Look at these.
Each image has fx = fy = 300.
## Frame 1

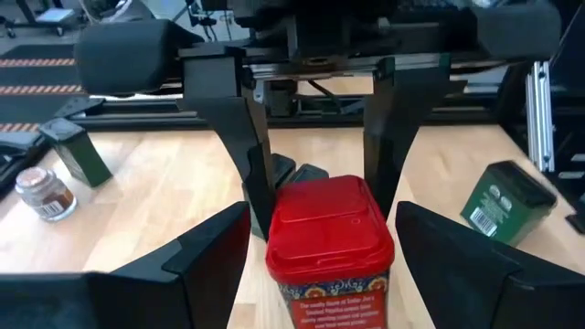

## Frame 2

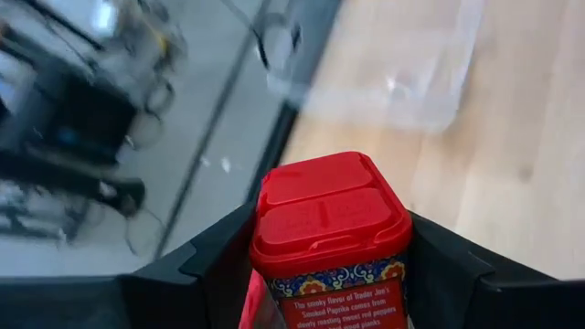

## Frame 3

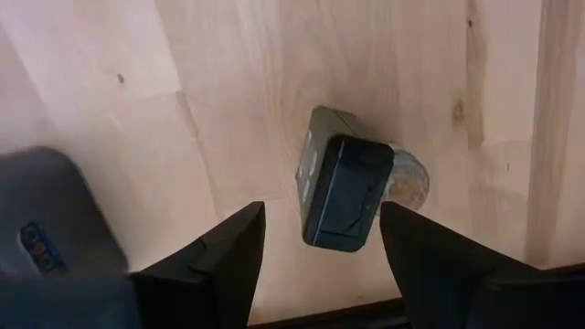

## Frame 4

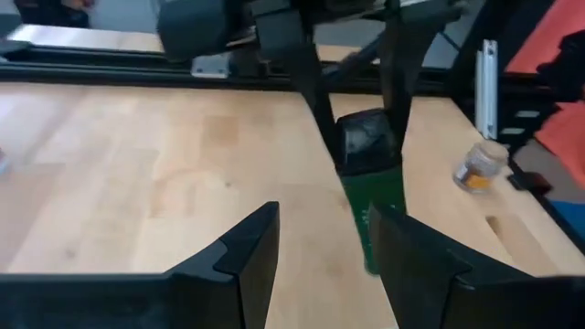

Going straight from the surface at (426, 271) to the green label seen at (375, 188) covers 7.4 cm.
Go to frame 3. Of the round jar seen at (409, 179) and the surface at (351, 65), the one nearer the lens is the round jar seen at (409, 179).
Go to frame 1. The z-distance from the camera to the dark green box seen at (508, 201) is 28.2 cm.
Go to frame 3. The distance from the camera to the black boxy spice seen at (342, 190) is 13.0 cm.
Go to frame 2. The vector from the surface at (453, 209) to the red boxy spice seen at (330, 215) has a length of 22.9 cm.
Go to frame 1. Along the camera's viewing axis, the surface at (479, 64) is 12.3 cm out.
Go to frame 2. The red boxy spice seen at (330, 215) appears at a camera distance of 8.5 cm.
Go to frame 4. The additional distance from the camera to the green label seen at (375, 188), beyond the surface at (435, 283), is 7.5 cm.
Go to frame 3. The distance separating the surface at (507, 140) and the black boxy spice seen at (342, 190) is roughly 15.8 cm.
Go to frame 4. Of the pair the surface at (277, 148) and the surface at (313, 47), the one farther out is the surface at (277, 148).
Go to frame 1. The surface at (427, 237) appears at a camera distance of 8.5 cm.
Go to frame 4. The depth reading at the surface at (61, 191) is 29.6 cm.
